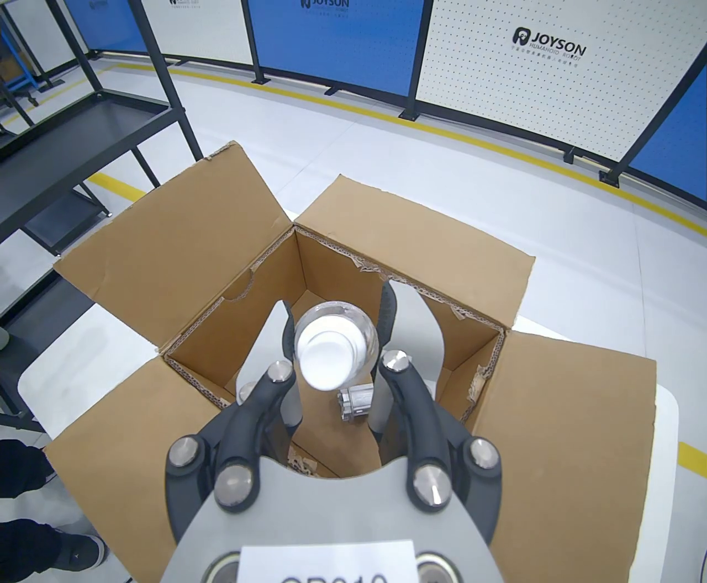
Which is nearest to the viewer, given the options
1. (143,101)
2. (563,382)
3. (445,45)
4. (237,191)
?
(563,382)

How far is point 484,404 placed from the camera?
0.808 ft

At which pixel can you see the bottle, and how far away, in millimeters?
(333, 344), 103 millimeters

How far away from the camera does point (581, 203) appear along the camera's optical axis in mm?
1568

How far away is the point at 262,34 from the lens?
2.100 meters

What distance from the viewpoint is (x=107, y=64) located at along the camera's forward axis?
8.210 feet

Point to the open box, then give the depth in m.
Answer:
[165,264], 0.269 m

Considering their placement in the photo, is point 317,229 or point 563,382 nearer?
point 563,382

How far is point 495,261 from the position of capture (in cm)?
33.2

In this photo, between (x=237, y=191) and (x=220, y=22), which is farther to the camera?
(x=220, y=22)

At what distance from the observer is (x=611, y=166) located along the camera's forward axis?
5.503 ft

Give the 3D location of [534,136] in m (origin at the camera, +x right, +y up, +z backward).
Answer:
(1.374, 1.124, -1.796)

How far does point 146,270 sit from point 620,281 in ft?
6.250

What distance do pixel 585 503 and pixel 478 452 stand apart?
0.200 metres

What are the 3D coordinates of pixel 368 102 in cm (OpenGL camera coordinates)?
(20.9, 160.0, -217.2)

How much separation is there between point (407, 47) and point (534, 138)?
1120 millimetres

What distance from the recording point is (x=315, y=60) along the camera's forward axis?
2.088 metres

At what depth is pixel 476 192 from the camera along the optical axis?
1601mm

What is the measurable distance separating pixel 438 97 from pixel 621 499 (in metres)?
2.440
